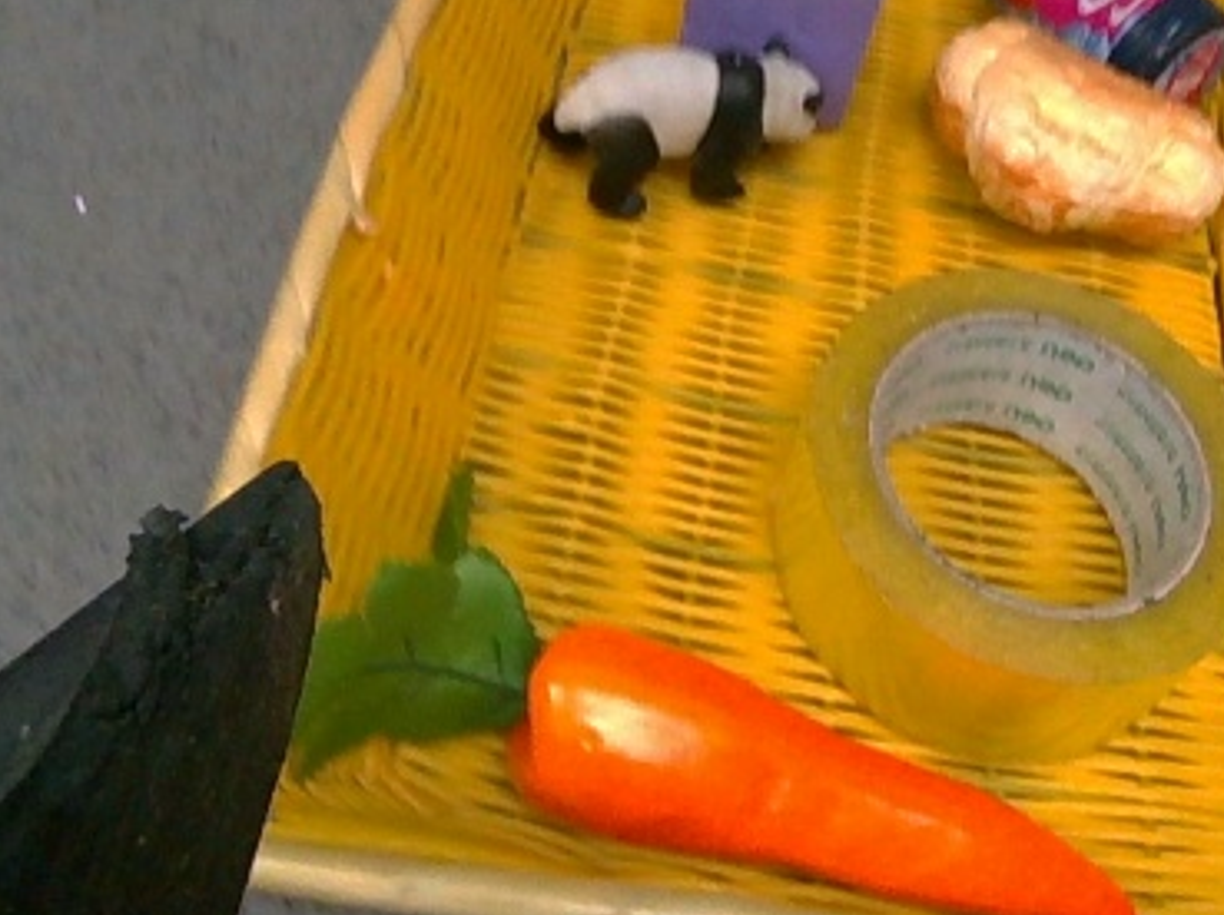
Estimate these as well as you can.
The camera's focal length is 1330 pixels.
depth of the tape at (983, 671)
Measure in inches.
About 10.9in
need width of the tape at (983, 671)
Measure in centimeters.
About 10.4cm
